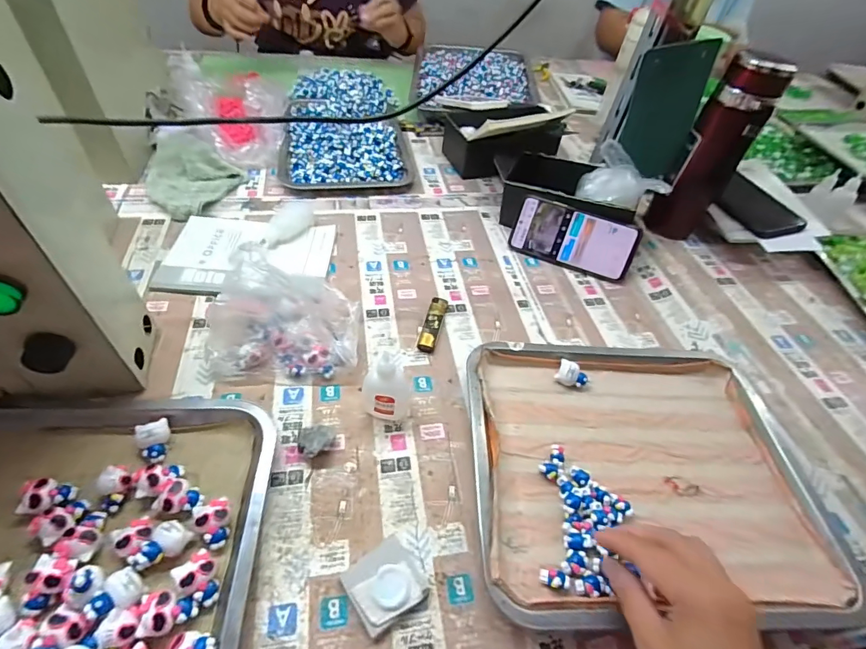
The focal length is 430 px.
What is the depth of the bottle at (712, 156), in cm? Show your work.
Edge pixels: (770, 54), (660, 235)
Physical size ≈ 28.4 cm
Apparent size = sqrt((770 - 660)^2 + (235 - 54)^2) = 212 px
Distance = focal length * physical size / apparent size = 430 * 28.4 / 212 = 57.6 cm
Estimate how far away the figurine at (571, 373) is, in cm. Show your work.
Edge pixels: (558, 369), (588, 381)
Physical size ≈ 3.6 cm
Apparent size = sqrt((588 - 558)^2 + (381 - 369)^2) = 32 px
Distance = focal length * physical size / apparent size = 430 * 3.6 / 32 = 48.4 cm
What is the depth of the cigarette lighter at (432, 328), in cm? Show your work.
Edge pixels: (441, 298), (423, 352)
Physical size ≈ 6.8 cm
Apparent size = sqrt((441 - 423)^2 + (352 - 298)^2) = 57 px
Distance = focal length * physical size / apparent size = 430 * 6.8 / 57 = 51.3 cm
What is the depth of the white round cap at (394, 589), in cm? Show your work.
Edge pixels: (390, 563), (390, 610)
Physical size ≈ 3.5 cm
Apparent size = 610 - 563 = 47 px
Distance = focal length * physical size / apparent size = 430 * 3.5 / 47 = 32.0 cm
